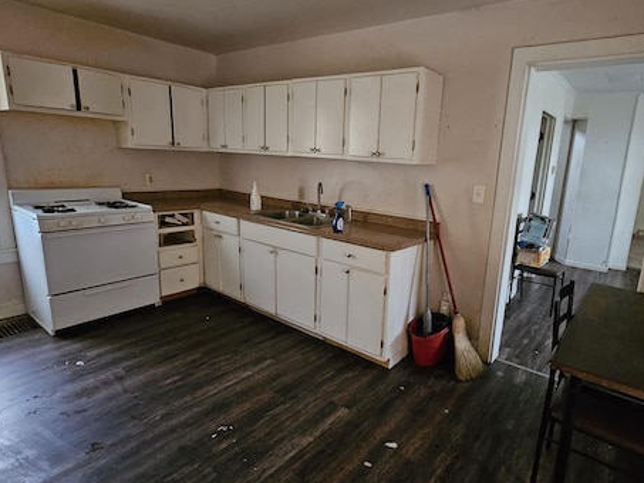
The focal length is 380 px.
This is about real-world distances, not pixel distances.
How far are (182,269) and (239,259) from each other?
0.67 metres

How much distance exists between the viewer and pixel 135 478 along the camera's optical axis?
186 centimetres

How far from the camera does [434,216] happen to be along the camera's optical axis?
280cm

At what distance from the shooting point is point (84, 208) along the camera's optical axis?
3462mm

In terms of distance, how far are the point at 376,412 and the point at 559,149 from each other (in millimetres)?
4691

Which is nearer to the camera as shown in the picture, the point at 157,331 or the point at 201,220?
the point at 157,331

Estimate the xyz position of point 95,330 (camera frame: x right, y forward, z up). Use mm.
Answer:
(-1783, 3309, -712)

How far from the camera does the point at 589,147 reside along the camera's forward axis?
4.74 m

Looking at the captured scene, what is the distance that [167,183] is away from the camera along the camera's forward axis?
4323mm

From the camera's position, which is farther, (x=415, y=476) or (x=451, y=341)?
(x=451, y=341)

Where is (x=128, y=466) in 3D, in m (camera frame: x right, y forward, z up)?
(-0.89, 1.93, -1.06)

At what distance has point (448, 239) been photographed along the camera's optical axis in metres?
2.76

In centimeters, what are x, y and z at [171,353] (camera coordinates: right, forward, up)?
(-107, 293, -81)

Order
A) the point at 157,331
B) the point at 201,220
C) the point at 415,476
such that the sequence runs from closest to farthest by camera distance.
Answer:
1. the point at 415,476
2. the point at 157,331
3. the point at 201,220

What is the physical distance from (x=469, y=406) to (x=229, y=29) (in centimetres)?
355

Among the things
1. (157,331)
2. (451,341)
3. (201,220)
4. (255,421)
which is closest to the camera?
(255,421)

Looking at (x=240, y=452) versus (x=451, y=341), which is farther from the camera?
(x=451, y=341)

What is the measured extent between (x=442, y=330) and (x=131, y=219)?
8.87ft

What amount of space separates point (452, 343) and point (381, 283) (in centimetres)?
75

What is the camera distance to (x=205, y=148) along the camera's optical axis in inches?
163

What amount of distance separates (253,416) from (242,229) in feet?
5.60

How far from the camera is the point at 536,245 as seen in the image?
136 inches

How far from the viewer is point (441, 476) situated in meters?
1.76
